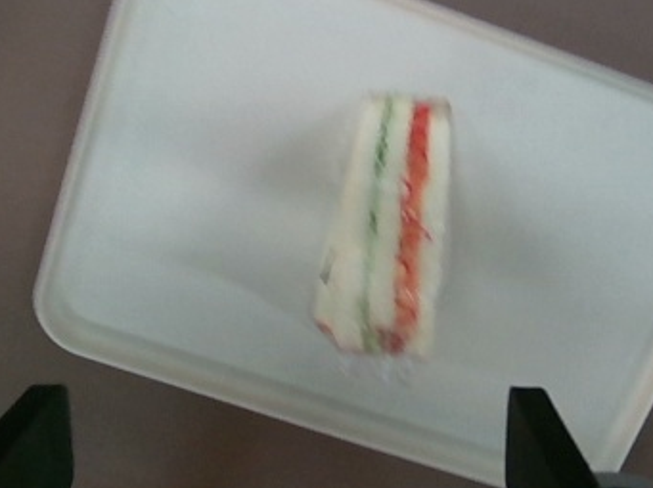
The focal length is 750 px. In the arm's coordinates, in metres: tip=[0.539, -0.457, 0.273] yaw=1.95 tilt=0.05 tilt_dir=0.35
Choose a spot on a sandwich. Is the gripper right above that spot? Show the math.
Sandwich: at (389, 221)
Spot straight below the gripper: (326, 151)
Gap right in the picture: about 0.033 m
Gap up in the picture: about -0.025 m
Picture right, in the arm's axes = (cos(yaw), sin(yaw)) = (cos(1.95), sin(1.95)) = (-0.370, 0.929)
Picture up, in the arm's axes = (-sin(yaw), cos(yaw)) = (-0.929, -0.370)
Move = gap right * picture right + gap up * picture up = 0.033 * (-0.370, 0.929) + (-0.025) * (-0.929, -0.370) = (0.011, 0.040) m
Target = tip + move = (0.539, -0.457) + (0.011, 0.040) = (0.550, -0.417) m
Length of the move = sqrt(0.011^2 + 0.040^2) = 0.041 m
Lined up (within 0.02 m)? 0.041 >= 0.02, so no
